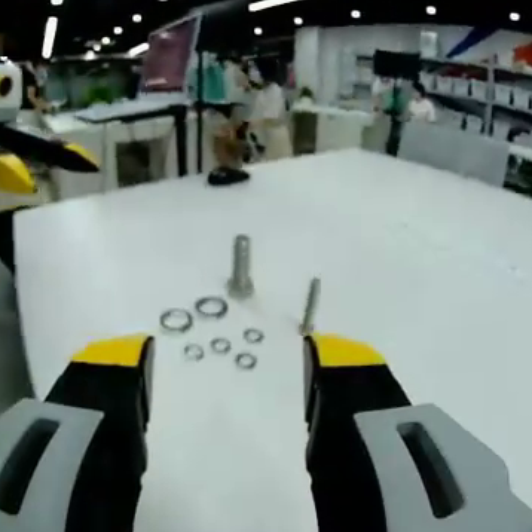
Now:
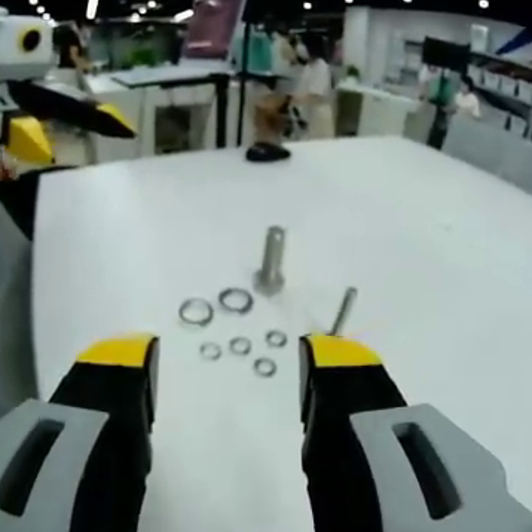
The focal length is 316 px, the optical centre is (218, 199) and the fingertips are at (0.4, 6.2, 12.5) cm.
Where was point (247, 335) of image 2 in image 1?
[225, 335]
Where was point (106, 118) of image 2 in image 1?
[73, 155]
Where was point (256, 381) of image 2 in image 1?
[238, 374]
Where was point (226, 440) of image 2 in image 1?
[218, 431]
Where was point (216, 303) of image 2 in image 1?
[193, 311]
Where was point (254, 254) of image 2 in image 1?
[225, 264]
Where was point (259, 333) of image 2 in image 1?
[236, 333]
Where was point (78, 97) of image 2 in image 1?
[45, 137]
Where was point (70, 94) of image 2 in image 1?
[38, 135]
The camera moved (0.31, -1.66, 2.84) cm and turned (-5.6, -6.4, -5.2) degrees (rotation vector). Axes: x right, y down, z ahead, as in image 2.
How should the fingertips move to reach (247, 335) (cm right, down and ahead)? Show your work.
In image 1: (225, 335)
Lens distortion: small
With the camera's turn undone = (225, 335) rotated by (5.6, 6.4, 5.2) degrees = (249, 302)
Shift in y = 302 − 335 = -33 px
Pixels from centre = 302 − 199 = 103 px
Depth = (focal length × move down − pixels from centre × move ahead) ÷ shift = (316 × (-1.66) − 103 × 2.84) ÷ (-33) = (-524.56 − 292.52) ÷ (-33) = -817.08 ÷ (-33) = 24.8 cm
Right of the camera ≈ 2.5 cm
Down from the camera ≈ 11.4 cm
Offset = (right, down, depth) − fingertips = (2.5, 11.4, 24.8) − (0.4, 6.2, 12.5) = (2.1, 5.2, 12.3) cm
Would the fingertips close on that exact spot? no
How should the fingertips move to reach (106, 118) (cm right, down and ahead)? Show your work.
In image 1: (73, 155)
Lens distortion: too large to triangulate
Depth ≈ 28.1 cm
Right of the camera ≈ -10.7 cm
Down from the camera ≈ -7.8 cm
Offset = (right, down, depth) − fingertips = (-10.7, -7.8, 28.1) − (0.4, 6.2, 12.5) = (-11.1, -14.0, 15.6) cm
Would the fingertips close on that exact spot? no
